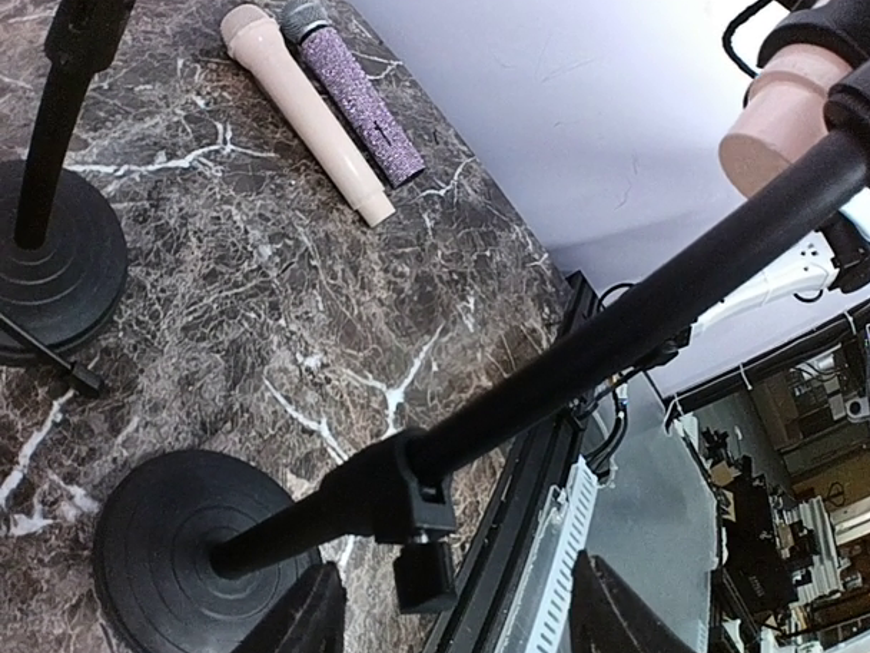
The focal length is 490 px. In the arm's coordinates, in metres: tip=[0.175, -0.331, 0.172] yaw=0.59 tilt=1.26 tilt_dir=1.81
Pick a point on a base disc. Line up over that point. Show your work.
Base disc: at (179, 615)
Where the gripper would land: (210, 602)
Offset right in the image ≈ -0.013 m
Offset up in the image ≈ -0.010 m
Image right, in the arm's axes = (cos(yaw), sin(yaw)) = (cos(0.59), sin(0.59)) = (0.831, 0.556)
Image up, in the arm's axes = (-sin(yaw), cos(yaw)) = (-0.556, 0.831)
Move = offset right * image right + offset up * image up = -0.013 * (0.831, 0.556) + (-0.010) * (-0.556, 0.831) = (-0.005, -0.016) m
Target = tip + move = (0.175, -0.331) + (-0.005, -0.016) = (0.170, -0.347) m
Distance to move = sqrt((-0.005)^2 + (-0.016)^2) = 0.017 m
Lined up before moving (within 0.02 m)? 0.017 < 0.02, so yes
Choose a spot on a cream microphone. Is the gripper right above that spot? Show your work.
Cream microphone: at (252, 36)
Where the gripper would land: (210, 602)
Offset right in the image ≈ -0.109 m (measured parallel to the ground, though from here the point appears right of the landing spot)
Offset up in the image ≈ 0.382 m
Image right, in the arm's axes = (cos(yaw), sin(yaw)) = (cos(0.59), sin(0.59)) = (0.831, 0.556)
Image up, in the arm's axes = (-sin(yaw), cos(yaw)) = (-0.556, 0.831)
Move = offset right * image right + offset up * image up = -0.109 * (0.831, 0.556) + 0.382 * (-0.556, 0.831) = (-0.303, 0.257) m
Target = tip + move = (0.175, -0.331) + (-0.303, 0.257) = (-0.128, -0.074) m
Distance to move = sqrt((-0.303)^2 + 0.257^2) = 0.397 m
Lined up (within 0.02 m)? 0.397 >= 0.02, so no
